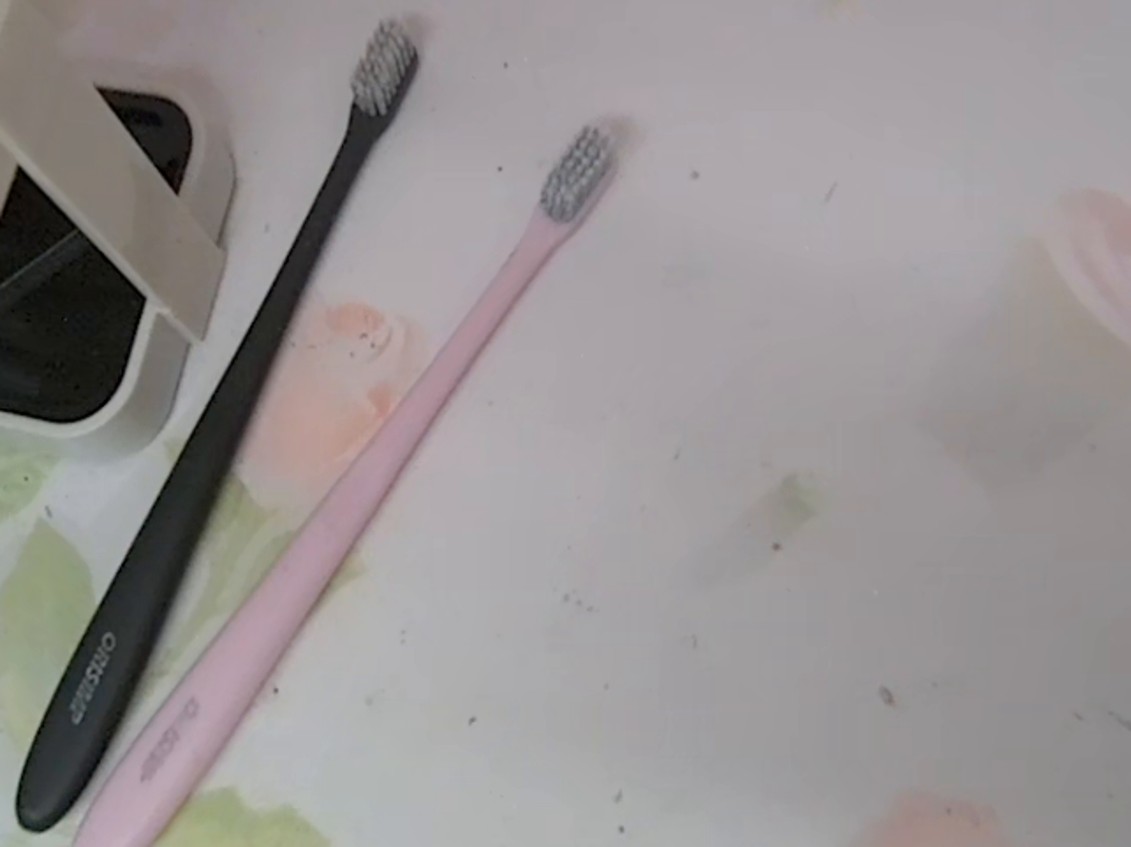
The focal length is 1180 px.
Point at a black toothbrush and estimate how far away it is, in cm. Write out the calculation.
Pixel: (96, 684)
Opposite edges: (32, 829), (400, 23)
Span in pixels = √((400 − 32)² + (829 − 23)²) = 886 px
True span ≈ 18.4 cm
Depth = focal length × true span / span in pixels = 1180 × 18.4 / 886 = 24.5 cm
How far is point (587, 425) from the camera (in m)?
0.257
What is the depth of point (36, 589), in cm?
26.6
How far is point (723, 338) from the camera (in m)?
0.258
